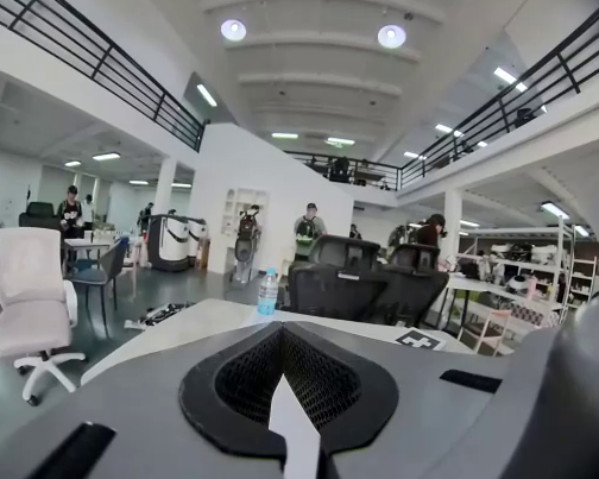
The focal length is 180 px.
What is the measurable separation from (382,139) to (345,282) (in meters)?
7.915

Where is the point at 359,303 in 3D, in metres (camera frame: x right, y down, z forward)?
(0.331, 0.350, 0.946)

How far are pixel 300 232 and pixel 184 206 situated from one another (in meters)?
5.246

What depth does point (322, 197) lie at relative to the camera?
151.55 inches

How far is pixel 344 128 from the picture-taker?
6781 millimetres

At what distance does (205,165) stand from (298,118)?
4.665m

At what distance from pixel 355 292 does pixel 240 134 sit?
174.24 inches

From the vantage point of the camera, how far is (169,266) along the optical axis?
8.899 feet

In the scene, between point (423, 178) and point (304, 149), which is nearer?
point (423, 178)

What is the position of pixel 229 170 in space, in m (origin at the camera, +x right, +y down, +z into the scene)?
(-1.594, -1.613, 3.807)

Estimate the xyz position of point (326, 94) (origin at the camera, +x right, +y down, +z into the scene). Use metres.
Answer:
(1.026, -4.917, 5.123)

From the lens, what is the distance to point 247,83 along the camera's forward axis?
15.755ft

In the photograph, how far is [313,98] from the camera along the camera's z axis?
5.335m

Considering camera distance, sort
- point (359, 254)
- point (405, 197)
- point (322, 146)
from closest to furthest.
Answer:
1. point (359, 254)
2. point (405, 197)
3. point (322, 146)

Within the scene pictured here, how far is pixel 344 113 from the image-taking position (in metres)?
5.909

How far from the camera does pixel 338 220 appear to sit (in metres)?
3.861

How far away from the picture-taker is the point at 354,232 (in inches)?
224.51

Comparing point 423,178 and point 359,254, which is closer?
point 359,254

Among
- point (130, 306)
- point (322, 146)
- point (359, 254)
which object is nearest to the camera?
point (359, 254)

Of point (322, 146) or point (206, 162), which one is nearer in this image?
point (206, 162)

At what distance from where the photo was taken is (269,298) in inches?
23.39

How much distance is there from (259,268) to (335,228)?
183.7cm

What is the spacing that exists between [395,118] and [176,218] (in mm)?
7382
